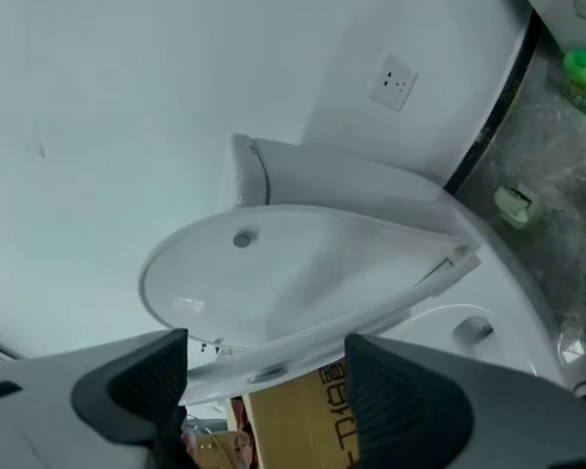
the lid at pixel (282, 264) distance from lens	200 mm
